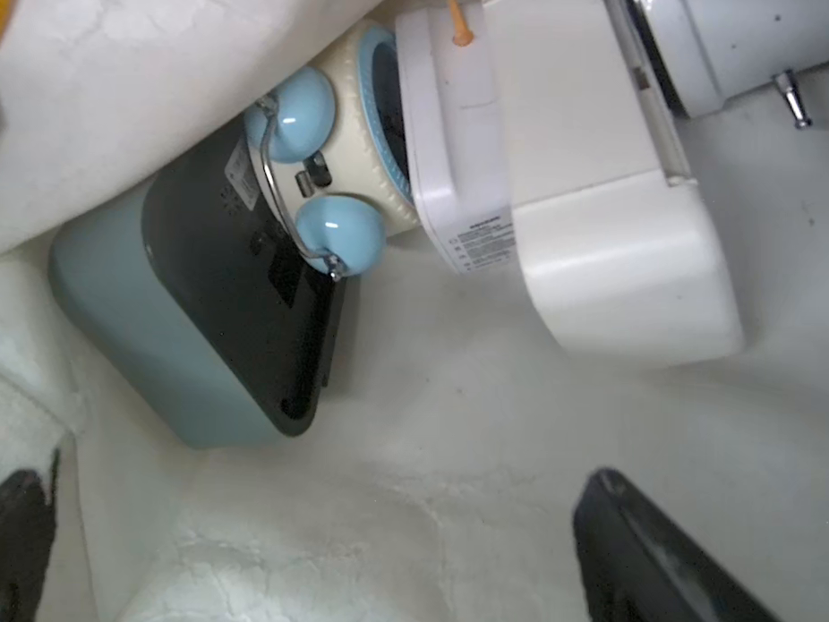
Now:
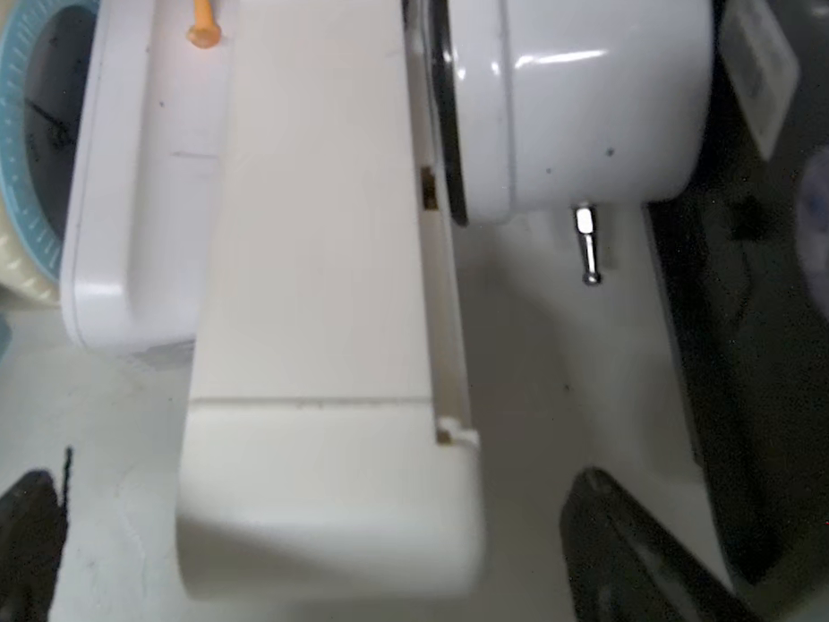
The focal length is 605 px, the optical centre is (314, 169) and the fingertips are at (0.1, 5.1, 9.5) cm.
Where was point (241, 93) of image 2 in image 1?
[499, 49]
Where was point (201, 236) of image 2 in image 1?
[494, 139]
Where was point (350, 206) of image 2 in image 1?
[586, 85]
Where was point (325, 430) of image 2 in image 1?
[599, 198]
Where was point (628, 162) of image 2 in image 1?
[796, 22]
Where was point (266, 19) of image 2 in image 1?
[503, 12]
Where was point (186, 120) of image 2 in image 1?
[464, 88]
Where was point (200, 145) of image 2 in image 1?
[476, 99]
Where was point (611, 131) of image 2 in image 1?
[772, 3]
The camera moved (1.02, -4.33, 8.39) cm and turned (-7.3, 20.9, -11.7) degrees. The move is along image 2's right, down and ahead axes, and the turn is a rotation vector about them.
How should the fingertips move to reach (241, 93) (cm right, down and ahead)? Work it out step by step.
Match in image 1: (499, 49)
Lens distortion: small, but non-square pixels can throw off triangulation
Depth: about 11.9 cm
Right of the camera = (x - centre x) * depth / focal length = (241 - 314) * 11.9 / 605 = -1.4 cm
Down from the camera = (y - centre y) * depth / focal length = (93 - 169) * 11.9 / 605 = -1.5 cm
Offset = (right, down, depth) - fingertips = (-1.4, -1.5, 11.9) - (0.1, 5.1, 9.5) = (-1.5, -6.6, 2.4) cm
Between the fingers? no
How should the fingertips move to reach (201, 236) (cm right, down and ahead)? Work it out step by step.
Match in image 1: (494, 139)
Lens distortion: small
With the camera's turn undone = (494, 139) rotated by (7.3, -20.9, 11.7) degrees = (280, 77)
Disparity in y = 77 - 236 = -159 px
Pixels from centre = 77 - 169 = -92 px
Depth = (focal length * move down - pixels from centre * move ahead) / disparity = (605 * (-4.33) - (-92) * 8.39) / (-159) = (-2619.65 - (-771.88)) / (-159) = -1847.77 / (-159) = 11.6 cm
Right of the camera = (x - centre x) * depth / focal length = (201 - 314) * 11.6 / 605 = -2.2 cm
Down from the camera = (y - centre y) * depth / focal length = (236 - 169) * 11.6 / 605 = 1.3 cm
Offset = (right, down, depth) - fingertips = (-2.2, 1.3, 11.6) - (0.1, 5.1, 9.5) = (-2.3, -3.8, 2.1) cm
Between the fingers? no
